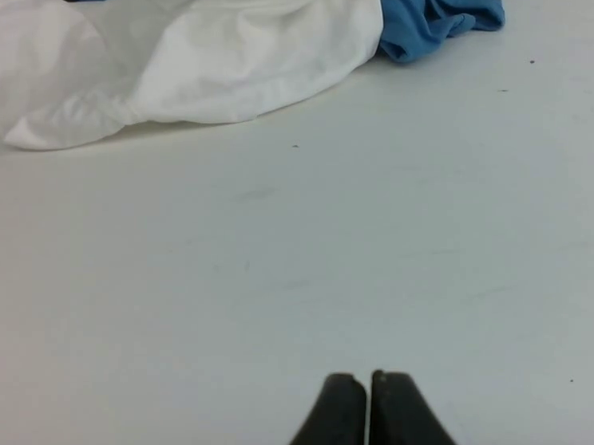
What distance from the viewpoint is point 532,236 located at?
1.128 feet

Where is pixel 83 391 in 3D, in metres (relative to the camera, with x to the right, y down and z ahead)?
(-0.083, 0.066, 0.286)

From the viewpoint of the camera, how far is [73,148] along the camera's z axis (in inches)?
16.76

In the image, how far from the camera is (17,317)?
321mm

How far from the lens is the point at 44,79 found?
48.0 cm

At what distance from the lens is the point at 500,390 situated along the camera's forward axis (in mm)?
273

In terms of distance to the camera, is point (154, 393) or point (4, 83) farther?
point (4, 83)

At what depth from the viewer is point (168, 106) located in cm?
41.5

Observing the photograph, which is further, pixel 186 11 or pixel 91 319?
pixel 186 11

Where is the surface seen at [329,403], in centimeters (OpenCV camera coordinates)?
(0.5, 2.6, 10.2)

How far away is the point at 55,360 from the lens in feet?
0.98

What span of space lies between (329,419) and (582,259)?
0.27 m

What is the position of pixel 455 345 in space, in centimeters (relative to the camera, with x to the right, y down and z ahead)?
(6.5, 5.1, 29.2)

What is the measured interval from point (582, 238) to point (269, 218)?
0.507ft

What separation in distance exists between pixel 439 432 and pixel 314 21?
40.3cm

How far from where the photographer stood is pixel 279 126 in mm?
436

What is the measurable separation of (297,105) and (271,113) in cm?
1.9

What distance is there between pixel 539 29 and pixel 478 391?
1.133 feet

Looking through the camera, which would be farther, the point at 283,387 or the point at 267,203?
the point at 267,203

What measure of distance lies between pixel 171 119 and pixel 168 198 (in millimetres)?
58

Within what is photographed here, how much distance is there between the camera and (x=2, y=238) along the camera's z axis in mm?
364
